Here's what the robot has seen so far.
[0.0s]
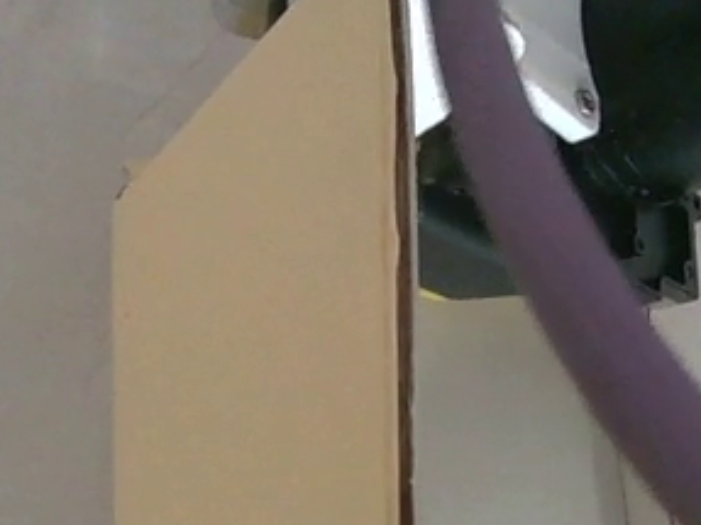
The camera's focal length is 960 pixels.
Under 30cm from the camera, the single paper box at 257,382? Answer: yes
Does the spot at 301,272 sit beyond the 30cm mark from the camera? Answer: no
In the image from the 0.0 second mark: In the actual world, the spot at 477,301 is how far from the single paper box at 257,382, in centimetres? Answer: 14.2cm
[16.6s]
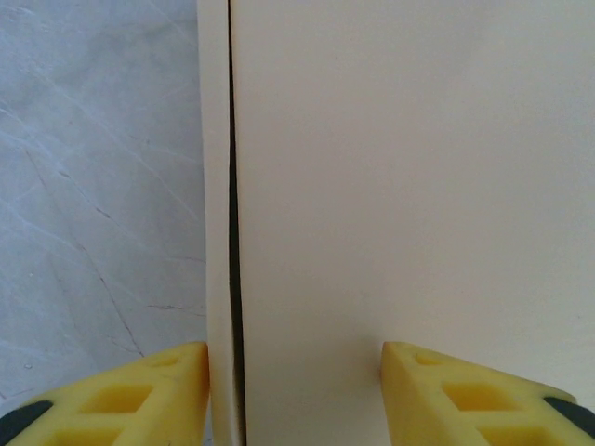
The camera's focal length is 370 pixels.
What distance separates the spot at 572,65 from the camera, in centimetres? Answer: 12.8cm
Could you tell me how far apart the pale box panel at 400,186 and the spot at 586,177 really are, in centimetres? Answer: 7.0cm
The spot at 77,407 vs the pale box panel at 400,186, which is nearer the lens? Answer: the spot at 77,407
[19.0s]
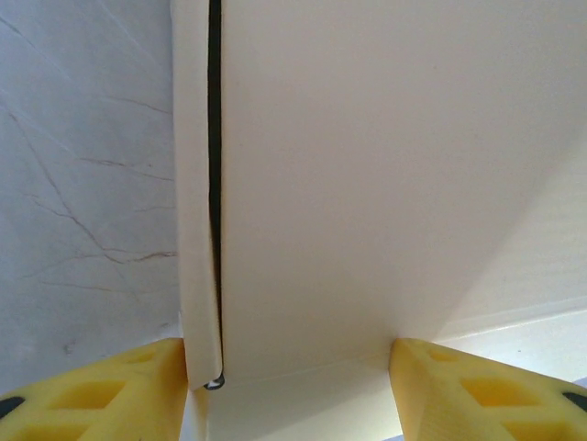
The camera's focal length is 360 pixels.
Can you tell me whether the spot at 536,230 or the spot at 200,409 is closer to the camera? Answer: the spot at 200,409
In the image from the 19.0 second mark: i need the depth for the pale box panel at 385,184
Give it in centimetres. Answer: 9.0cm
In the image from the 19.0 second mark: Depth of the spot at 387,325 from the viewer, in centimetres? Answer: 9.5cm
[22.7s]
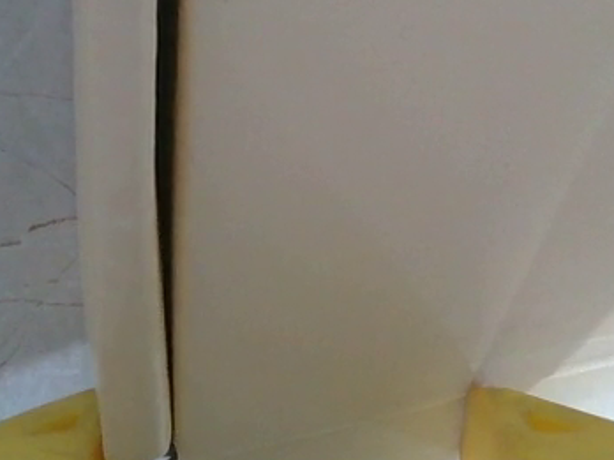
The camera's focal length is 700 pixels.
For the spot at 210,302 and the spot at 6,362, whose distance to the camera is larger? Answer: the spot at 6,362
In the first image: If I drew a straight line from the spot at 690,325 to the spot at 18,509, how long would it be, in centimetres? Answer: 20.9cm
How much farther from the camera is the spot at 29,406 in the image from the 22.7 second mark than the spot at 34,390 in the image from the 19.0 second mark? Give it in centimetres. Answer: 4.4cm
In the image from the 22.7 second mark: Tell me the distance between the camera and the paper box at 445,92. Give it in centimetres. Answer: 8.8cm
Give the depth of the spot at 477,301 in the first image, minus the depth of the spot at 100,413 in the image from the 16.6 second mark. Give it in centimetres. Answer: 20.8cm
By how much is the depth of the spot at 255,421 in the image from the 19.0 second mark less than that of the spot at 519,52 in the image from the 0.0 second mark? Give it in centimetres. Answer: 9.5cm
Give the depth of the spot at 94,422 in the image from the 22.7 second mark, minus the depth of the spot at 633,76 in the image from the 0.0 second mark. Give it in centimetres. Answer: -11.2cm
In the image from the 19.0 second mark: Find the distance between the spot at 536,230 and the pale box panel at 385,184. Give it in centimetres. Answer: 5.5cm
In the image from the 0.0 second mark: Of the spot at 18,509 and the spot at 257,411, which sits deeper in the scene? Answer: the spot at 18,509
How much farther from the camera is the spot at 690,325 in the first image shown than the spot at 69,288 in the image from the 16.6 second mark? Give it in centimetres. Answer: 18.4cm
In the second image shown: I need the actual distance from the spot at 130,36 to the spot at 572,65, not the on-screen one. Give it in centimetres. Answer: 15.0cm
